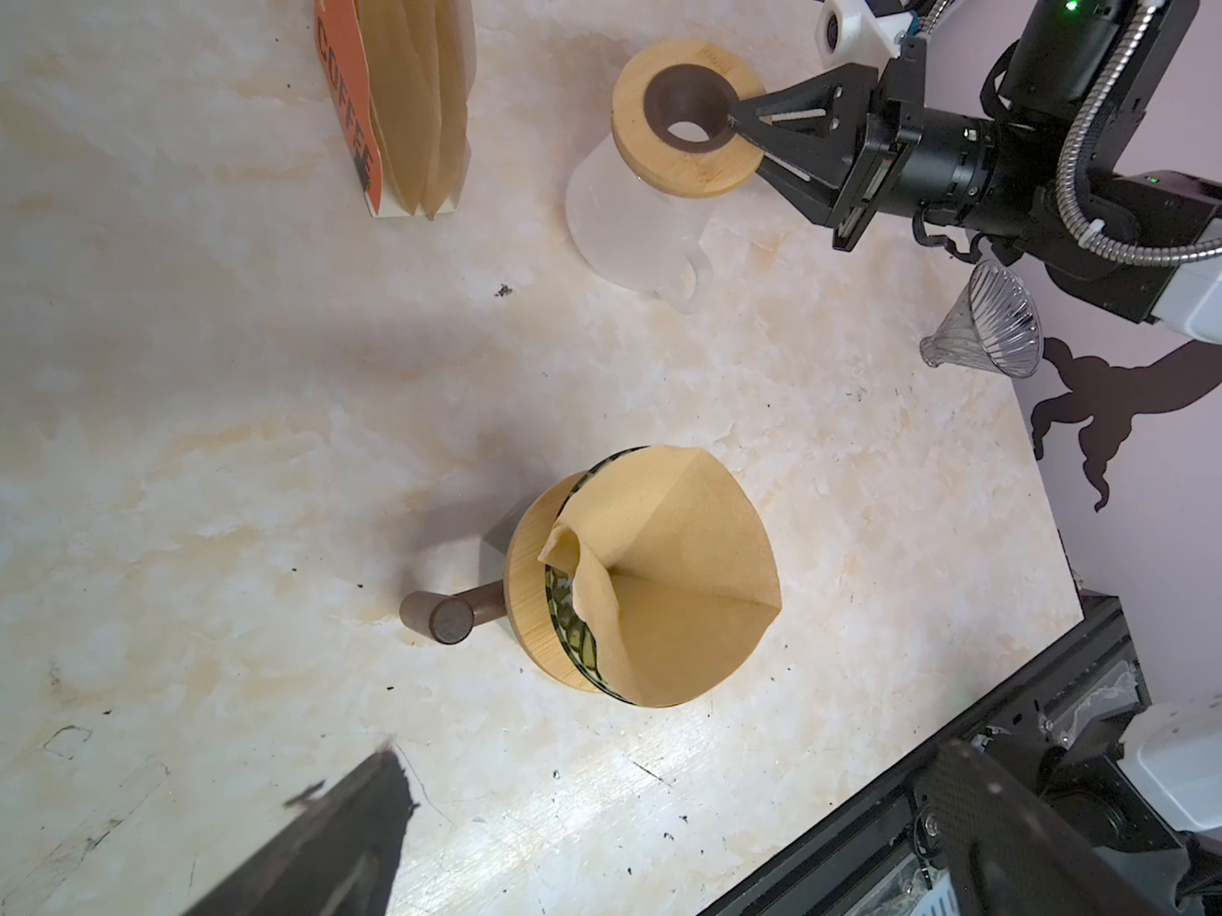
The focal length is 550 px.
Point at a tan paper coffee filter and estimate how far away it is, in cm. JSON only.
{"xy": [656, 541], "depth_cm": 26.5}
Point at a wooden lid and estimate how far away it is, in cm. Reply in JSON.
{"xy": [684, 80], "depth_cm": 33.4}
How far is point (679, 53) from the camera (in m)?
0.330
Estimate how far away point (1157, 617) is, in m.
0.645
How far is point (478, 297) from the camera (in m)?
0.370
